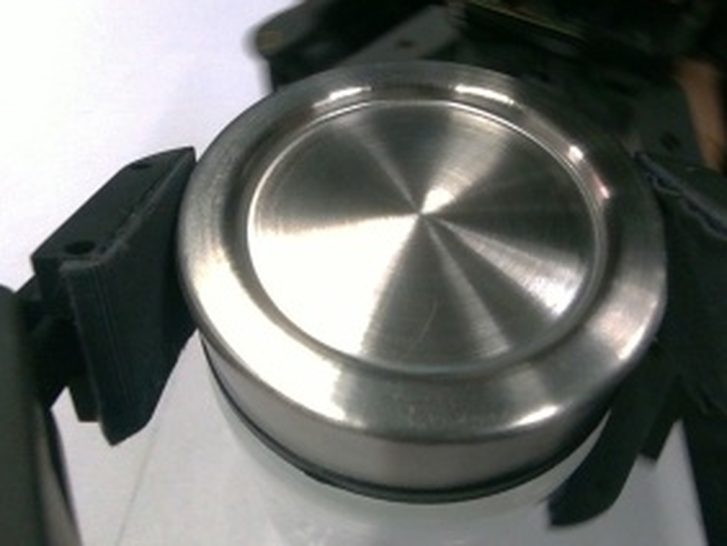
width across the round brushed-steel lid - 7.0 cm.
